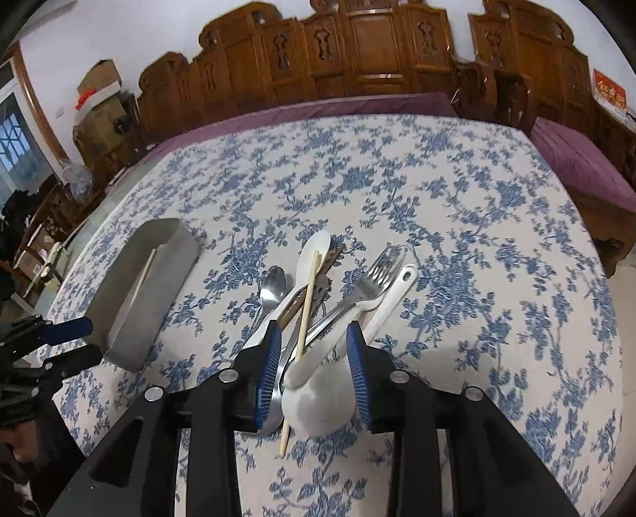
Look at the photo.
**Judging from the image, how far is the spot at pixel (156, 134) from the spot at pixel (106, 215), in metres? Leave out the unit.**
1.321

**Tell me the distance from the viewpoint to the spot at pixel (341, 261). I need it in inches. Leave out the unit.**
10.3

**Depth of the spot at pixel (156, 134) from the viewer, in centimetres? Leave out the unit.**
146.3

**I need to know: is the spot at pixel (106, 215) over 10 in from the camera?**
yes

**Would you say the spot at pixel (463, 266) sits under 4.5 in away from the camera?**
no

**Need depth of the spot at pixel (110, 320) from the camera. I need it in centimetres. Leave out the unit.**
27.4

